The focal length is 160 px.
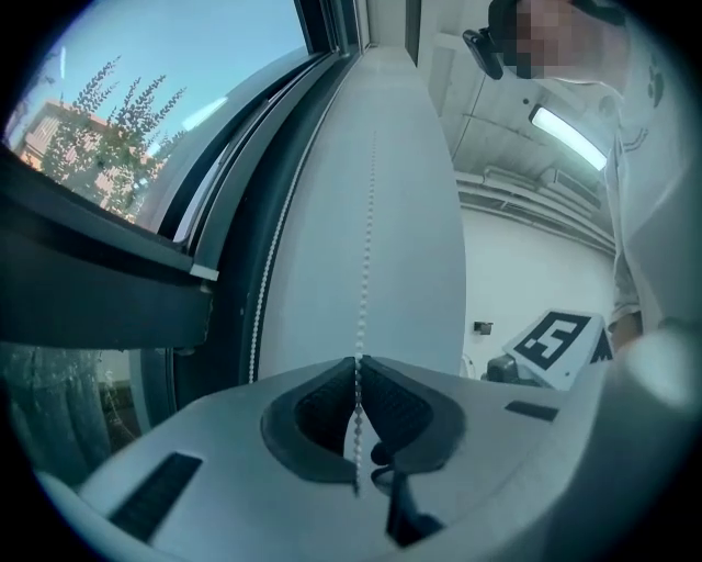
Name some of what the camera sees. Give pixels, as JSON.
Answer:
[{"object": "bead chain", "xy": [369, 221]}]

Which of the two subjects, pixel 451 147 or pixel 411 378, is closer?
pixel 411 378

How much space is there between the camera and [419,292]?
0.554ft

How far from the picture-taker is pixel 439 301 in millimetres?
164

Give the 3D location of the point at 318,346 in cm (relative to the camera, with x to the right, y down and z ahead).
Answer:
(-3.8, 7.3, 17.2)

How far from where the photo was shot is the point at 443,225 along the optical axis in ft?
0.588

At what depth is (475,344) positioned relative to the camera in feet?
4.715

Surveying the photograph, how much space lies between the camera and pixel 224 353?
145mm

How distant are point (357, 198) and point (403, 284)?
126 mm

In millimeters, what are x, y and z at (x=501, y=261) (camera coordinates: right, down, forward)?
(1800, -215, 1598)

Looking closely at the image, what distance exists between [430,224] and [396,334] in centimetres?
13.3

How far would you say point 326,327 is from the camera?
17.5cm

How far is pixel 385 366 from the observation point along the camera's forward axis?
9.2cm

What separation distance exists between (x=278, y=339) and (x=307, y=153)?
280mm

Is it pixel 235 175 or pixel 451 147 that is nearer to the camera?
pixel 235 175

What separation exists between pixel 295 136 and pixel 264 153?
0.055m

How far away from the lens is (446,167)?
0.644 ft

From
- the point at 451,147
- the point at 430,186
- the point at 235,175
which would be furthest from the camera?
the point at 451,147
